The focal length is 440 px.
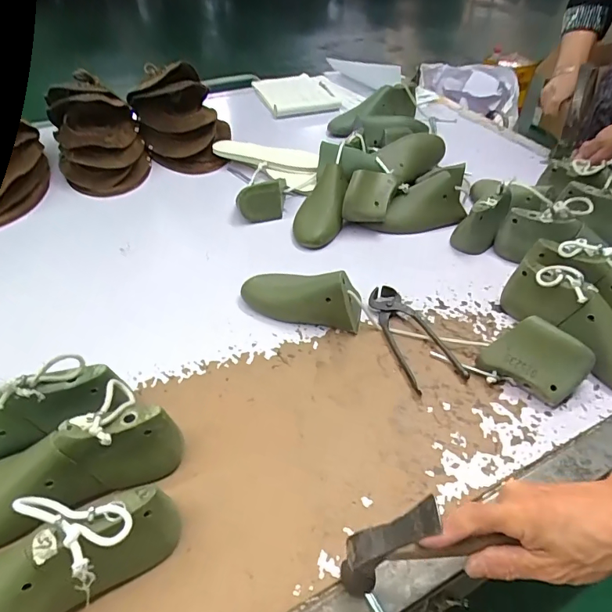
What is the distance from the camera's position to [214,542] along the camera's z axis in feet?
1.307

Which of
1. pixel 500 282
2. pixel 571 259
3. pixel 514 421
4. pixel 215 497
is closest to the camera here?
pixel 215 497

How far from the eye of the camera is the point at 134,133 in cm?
87.9

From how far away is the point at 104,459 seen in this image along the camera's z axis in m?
0.406

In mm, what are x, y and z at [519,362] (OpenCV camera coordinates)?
(243, 65, 497)

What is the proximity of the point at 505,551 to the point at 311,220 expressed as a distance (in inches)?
22.17

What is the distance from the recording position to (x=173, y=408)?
0.492 metres

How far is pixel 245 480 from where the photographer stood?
444 millimetres

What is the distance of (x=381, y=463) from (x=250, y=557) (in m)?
0.154

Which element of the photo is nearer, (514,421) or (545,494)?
(545,494)

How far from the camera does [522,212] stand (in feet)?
2.075

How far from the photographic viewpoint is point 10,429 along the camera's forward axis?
0.430m

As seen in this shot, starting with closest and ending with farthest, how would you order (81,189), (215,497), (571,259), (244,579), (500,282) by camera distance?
(244,579)
(215,497)
(571,259)
(500,282)
(81,189)

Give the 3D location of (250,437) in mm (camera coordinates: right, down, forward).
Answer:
(-60, 143, 478)

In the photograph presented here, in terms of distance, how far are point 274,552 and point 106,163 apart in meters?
0.755

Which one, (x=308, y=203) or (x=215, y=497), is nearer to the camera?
(x=215, y=497)

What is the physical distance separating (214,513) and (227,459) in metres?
0.057

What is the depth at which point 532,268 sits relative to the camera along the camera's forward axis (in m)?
0.559

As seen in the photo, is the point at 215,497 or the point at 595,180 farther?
the point at 595,180

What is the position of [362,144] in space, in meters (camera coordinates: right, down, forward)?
(0.109, -0.310, 0.838)

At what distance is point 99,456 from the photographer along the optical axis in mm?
403

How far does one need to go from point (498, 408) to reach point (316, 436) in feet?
0.689

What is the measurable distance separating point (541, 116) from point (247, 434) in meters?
1.497
